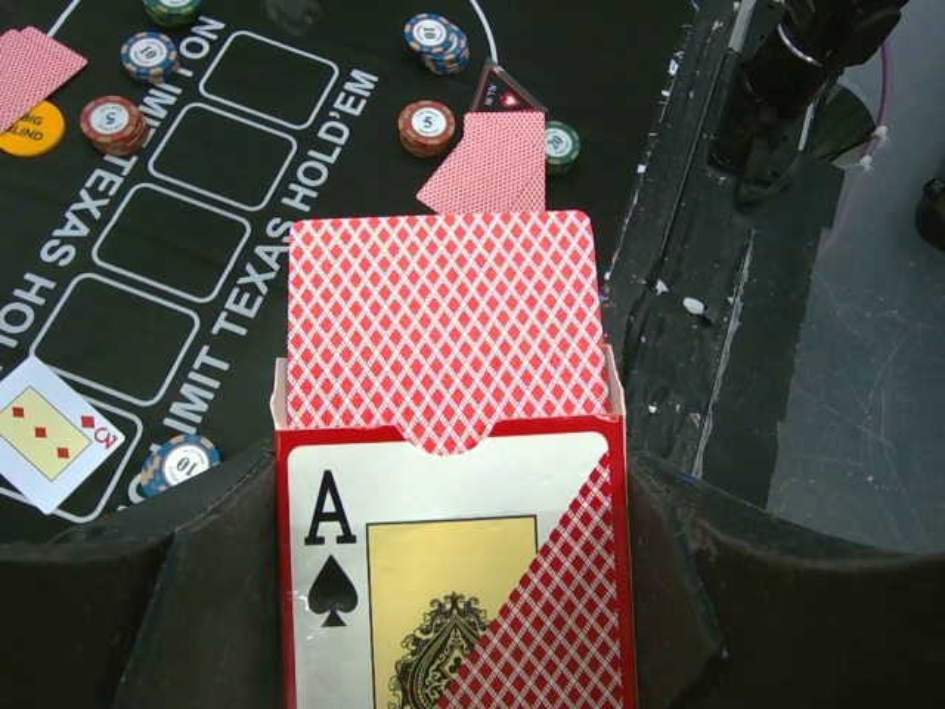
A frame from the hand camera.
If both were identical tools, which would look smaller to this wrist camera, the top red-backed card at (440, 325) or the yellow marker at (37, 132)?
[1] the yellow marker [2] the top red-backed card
1
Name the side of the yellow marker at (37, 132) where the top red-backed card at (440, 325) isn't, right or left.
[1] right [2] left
2
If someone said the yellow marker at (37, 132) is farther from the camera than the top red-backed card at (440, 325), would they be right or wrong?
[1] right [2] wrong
1
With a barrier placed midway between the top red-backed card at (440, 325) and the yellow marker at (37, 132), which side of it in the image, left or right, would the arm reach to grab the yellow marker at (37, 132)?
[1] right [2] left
2
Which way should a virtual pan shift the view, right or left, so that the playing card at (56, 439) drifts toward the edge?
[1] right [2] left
1
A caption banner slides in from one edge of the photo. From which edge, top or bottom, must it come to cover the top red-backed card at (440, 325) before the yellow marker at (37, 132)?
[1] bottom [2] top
1
